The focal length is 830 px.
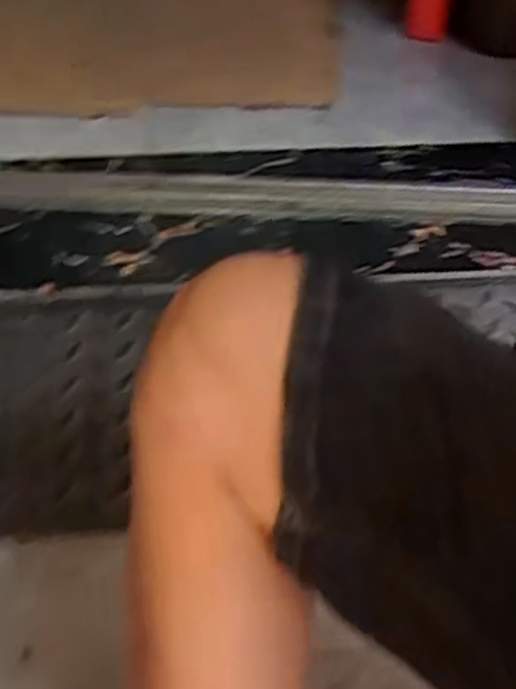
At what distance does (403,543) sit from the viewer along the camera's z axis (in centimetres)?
41.8

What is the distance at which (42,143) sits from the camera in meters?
1.178

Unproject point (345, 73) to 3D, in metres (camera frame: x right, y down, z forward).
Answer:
(0.133, -0.411, 1.232)

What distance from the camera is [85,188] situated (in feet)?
3.486

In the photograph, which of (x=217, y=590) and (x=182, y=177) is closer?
(x=217, y=590)

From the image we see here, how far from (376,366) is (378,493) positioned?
0.062 metres

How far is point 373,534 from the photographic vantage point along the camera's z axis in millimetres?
420

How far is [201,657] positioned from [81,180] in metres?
0.734

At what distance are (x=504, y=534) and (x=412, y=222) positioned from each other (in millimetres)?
682

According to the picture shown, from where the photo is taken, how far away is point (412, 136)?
123.2 centimetres

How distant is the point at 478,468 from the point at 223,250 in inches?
24.96

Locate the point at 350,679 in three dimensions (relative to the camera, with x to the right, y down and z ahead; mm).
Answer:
(78, 280, 732)

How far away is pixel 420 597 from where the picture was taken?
1.395 feet

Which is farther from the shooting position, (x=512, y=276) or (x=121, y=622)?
(x=512, y=276)

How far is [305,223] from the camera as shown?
1.029 metres

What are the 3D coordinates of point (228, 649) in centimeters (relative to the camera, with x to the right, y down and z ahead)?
(-1.6, 16.5, 47.4)

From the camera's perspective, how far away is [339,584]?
1.452 ft

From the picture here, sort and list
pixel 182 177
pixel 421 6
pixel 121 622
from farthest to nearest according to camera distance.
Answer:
pixel 421 6, pixel 182 177, pixel 121 622

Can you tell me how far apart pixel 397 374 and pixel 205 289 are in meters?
0.113

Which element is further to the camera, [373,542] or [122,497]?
[122,497]

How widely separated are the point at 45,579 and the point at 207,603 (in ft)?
1.251

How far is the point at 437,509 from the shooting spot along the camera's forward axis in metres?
0.413

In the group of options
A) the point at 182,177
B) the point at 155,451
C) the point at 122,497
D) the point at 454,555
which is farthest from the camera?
the point at 182,177
